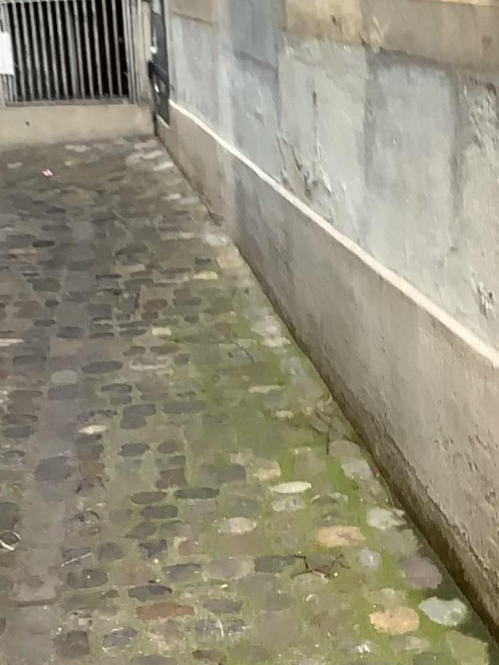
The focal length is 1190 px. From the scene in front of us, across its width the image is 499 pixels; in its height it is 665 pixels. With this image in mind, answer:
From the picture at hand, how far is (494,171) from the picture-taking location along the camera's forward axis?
2.03 metres

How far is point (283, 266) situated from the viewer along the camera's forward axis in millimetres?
3615

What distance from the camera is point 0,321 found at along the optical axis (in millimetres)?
3809

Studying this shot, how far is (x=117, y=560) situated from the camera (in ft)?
8.29

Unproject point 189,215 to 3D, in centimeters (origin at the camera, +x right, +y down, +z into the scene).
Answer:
(-24, -47, 480)

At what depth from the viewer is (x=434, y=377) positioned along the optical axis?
7.94ft

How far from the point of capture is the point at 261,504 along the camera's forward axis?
2706 mm

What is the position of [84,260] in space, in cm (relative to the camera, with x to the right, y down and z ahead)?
(-61, -26, 434)

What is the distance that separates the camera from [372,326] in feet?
9.12

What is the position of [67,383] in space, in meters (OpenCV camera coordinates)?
(-0.52, 0.14, 3.36)

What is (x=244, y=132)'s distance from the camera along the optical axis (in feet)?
13.0

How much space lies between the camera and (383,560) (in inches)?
98.3
